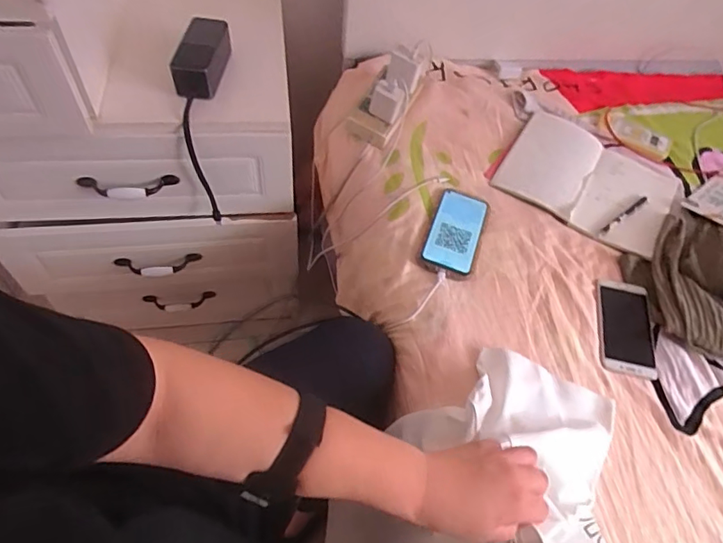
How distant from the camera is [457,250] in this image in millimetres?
719

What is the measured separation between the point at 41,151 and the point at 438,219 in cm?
55.0

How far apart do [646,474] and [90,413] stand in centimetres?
57.7

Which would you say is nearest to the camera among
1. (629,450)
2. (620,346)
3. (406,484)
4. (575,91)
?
(406,484)

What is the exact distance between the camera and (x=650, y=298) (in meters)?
0.715

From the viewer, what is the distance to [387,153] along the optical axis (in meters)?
0.814

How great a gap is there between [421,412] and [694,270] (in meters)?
0.462

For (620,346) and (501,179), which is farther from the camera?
(501,179)

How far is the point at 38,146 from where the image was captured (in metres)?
0.686

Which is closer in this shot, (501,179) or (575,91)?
(501,179)

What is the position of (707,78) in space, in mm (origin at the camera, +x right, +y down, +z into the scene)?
(705, -391, 1022)

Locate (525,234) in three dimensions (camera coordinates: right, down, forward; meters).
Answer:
(0.250, -0.055, 0.766)

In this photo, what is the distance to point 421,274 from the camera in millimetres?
696

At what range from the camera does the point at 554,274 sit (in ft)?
2.388

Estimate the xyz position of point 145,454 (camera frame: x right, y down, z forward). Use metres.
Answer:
(-0.143, 0.122, 0.337)

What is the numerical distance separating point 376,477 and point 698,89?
1044mm

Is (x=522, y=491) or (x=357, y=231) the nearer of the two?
(x=522, y=491)

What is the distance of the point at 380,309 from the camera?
70.1cm

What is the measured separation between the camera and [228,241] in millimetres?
871

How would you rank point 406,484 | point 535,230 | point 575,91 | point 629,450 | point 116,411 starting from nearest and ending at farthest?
point 116,411 < point 406,484 < point 629,450 < point 535,230 < point 575,91

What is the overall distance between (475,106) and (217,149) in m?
0.449

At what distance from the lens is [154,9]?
3.149 ft

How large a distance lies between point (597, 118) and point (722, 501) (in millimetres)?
654
